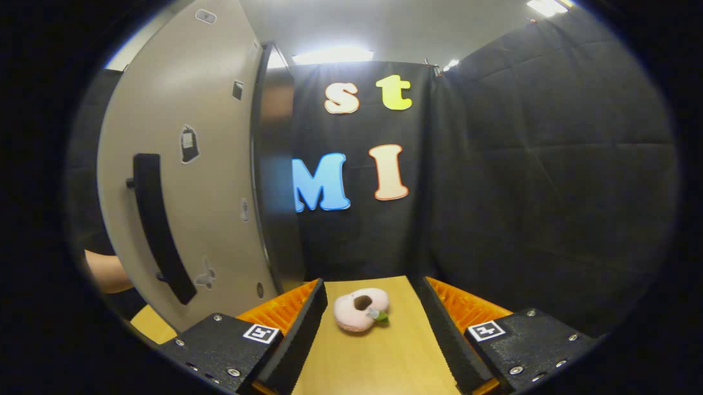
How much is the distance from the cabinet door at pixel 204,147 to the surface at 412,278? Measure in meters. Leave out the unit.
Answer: 1.096
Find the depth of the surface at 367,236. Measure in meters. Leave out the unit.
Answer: 0.980
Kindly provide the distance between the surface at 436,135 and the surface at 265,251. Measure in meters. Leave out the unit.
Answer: 0.984
